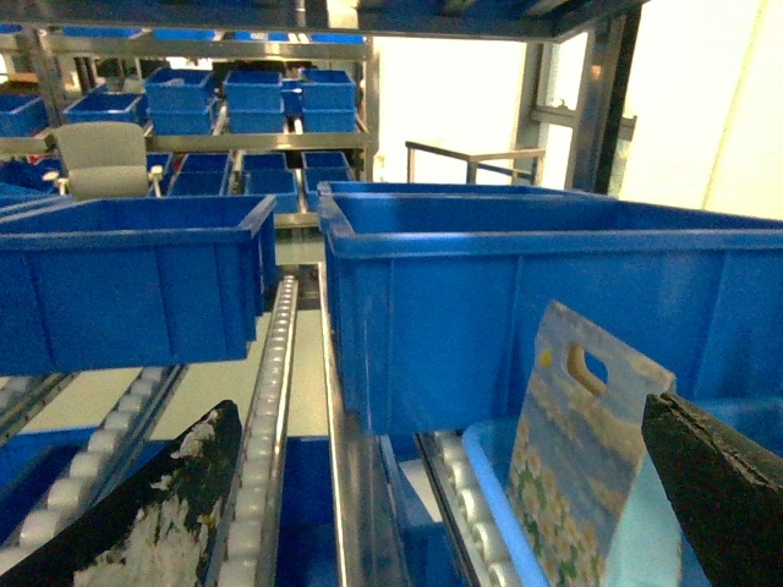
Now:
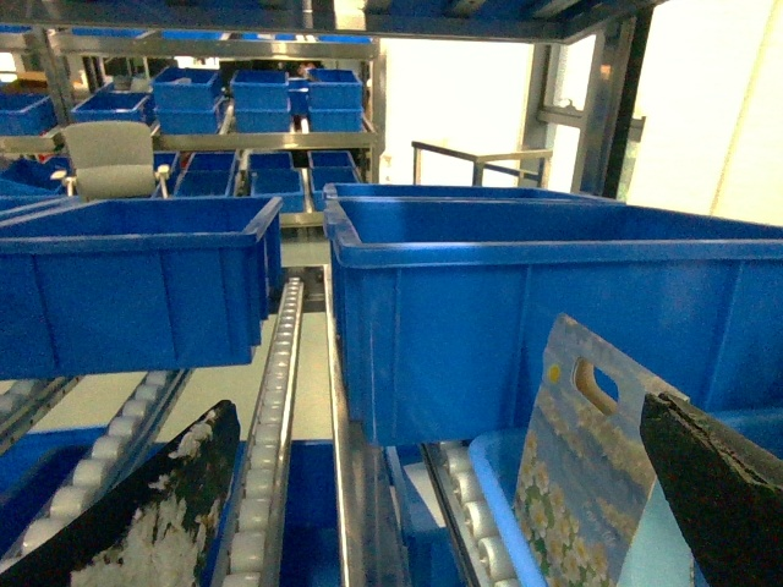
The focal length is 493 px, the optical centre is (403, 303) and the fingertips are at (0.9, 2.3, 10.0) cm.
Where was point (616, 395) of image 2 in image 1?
[606, 377]
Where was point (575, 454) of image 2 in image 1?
[566, 436]
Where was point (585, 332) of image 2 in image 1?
[575, 317]
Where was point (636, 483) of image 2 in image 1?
[625, 461]
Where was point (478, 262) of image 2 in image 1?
[471, 252]
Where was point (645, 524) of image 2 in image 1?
[633, 499]
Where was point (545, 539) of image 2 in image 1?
[537, 522]
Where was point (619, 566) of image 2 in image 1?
[608, 542]
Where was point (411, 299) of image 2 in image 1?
[405, 289]
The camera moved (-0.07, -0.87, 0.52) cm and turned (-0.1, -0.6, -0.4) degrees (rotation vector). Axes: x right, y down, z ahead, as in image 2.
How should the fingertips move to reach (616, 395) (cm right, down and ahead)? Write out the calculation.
Match in image 1: (606, 377)
Lens distortion: small, but the parallax is too slight for a reliable depth
Estimated depth ≈ 28.6 cm
Right of the camera ≈ 12.5 cm
Down from the camera ≈ 5.5 cm
From the fingertips = (right, down, depth) − fingertips = (12.5, 5.5, 28.6) − (0.9, 2.3, 10.0) = (11.6, 3.2, 18.6) cm
Would closing now pinch that exact spot? no
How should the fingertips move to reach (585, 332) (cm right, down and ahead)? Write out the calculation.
Match in image 1: (575, 317)
Lens distortion: small
With the camera's turn undone = (575, 317) rotated by (0.1, 0.6, 0.4) degrees = (581, 317)
Parallax in y = 317 − 332 = -15 px
Pixels from centre = 317 − 303 = 14 px
Depth = (focal length × move down − pixels from centre × move ahead) ÷ parallax = (493 × (-0.87) − 14 × 0.52) ÷ (-15) = (-428.91 − 7.28) ÷ (-15) = -436.19 ÷ (-15) = 29.1 cm
Right of the camera = (x − centre x) × depth ÷ focal length = (585 − 403) × 29.1 ÷ 493 = 10.7 cm
Down from the camera = (y − centre y) × depth ÷ focal length = (332 − 303) × 29.1 ÷ 493 = 1.7 cm
From the fingertips = (right, down, depth) − fingertips = (10.7, 1.7, 29.1) − (0.9, 2.3, 10.0) = (9.8, -0.6, 19.1) cm
Would closing now pinch that exact spot? no
